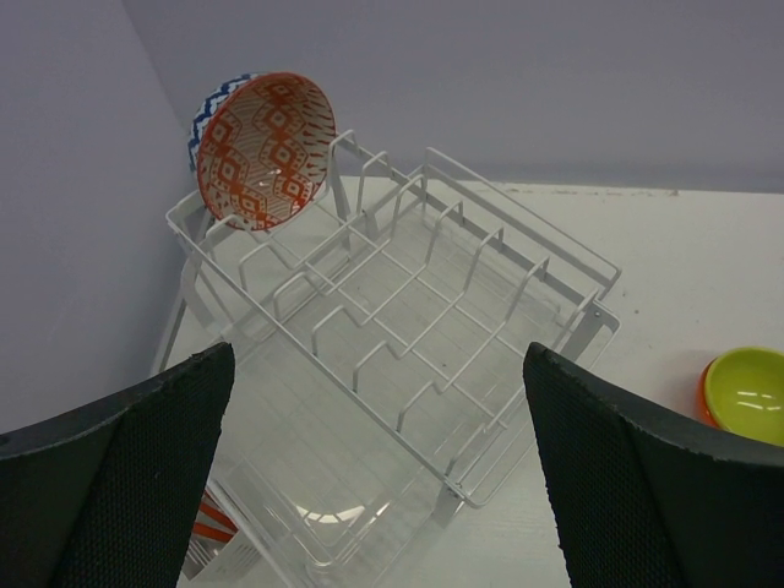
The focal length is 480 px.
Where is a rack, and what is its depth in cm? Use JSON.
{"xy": [382, 315], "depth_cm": 59.2}
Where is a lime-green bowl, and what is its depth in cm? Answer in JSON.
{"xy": [744, 380], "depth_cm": 49.4}
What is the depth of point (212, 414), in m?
0.13
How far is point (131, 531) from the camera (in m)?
0.09
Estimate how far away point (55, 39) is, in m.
0.46
